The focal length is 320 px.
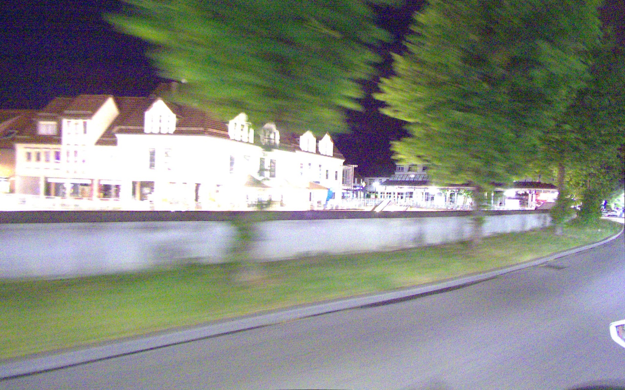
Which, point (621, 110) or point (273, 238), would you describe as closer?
point (273, 238)

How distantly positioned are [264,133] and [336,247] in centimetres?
396

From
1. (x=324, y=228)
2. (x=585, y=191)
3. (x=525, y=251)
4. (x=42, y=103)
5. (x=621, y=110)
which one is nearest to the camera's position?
(x=324, y=228)

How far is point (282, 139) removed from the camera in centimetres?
526

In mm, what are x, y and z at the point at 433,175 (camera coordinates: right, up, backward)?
(3843, 697, -10410)

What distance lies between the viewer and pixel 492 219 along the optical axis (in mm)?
13136

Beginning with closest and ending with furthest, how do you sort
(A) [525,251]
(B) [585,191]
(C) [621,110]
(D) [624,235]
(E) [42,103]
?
1. (A) [525,251]
2. (C) [621,110]
3. (D) [624,235]
4. (B) [585,191]
5. (E) [42,103]

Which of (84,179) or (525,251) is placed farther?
(84,179)

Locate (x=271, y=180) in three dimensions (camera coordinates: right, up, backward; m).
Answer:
(-0.68, 0.26, -5.01)

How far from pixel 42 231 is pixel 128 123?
31010 millimetres

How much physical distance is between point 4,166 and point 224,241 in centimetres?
4211

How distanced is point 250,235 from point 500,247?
25.0 ft

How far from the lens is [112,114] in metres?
34.9

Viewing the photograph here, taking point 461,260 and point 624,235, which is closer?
point 461,260

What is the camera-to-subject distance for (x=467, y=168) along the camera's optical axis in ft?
36.4

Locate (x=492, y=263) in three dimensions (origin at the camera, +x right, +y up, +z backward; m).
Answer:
(4.00, -1.43, -7.24)

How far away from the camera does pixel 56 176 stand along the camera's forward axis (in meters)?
37.0

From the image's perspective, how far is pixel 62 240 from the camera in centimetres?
511

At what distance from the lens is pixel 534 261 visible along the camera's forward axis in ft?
26.0

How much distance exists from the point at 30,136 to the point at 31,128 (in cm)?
92

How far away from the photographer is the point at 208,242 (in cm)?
638

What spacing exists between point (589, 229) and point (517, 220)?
311 centimetres

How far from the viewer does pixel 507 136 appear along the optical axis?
308 inches
